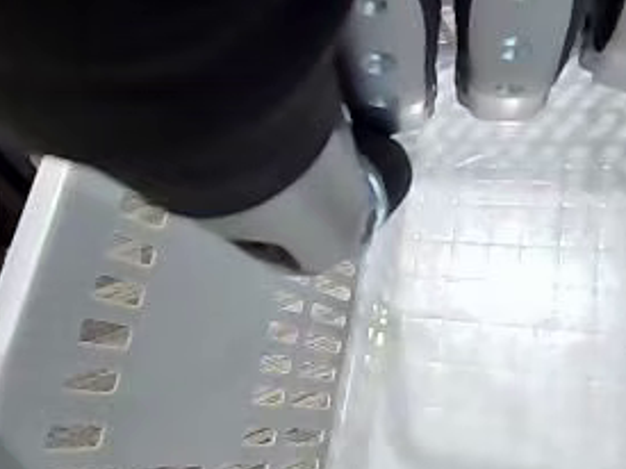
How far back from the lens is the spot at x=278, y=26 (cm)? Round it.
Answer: 6 centimetres
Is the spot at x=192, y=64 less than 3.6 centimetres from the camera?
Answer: no
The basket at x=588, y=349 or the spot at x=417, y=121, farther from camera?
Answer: the basket at x=588, y=349
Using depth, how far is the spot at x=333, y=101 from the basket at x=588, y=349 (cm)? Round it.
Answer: 30 centimetres
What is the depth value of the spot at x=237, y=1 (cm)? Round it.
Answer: 6 centimetres
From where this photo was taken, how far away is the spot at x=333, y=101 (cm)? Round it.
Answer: 8 centimetres
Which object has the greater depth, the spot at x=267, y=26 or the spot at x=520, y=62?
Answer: the spot at x=520, y=62
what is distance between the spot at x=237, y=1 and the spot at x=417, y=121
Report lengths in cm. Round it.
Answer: 6 centimetres
